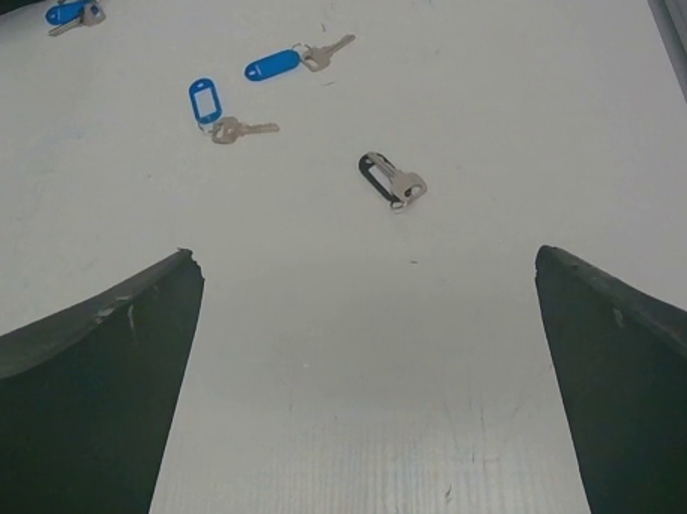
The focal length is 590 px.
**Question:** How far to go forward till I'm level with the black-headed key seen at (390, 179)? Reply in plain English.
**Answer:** Approx. 0.199 m.

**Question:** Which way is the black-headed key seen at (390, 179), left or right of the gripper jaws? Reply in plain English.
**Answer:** Easy: right.

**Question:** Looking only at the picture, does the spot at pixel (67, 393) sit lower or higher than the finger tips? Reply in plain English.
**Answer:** The spot at pixel (67, 393) is lower in the picture.

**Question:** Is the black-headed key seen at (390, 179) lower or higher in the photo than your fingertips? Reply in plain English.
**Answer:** In the photo, the black-headed key seen at (390, 179) appears higher than the fingertips.

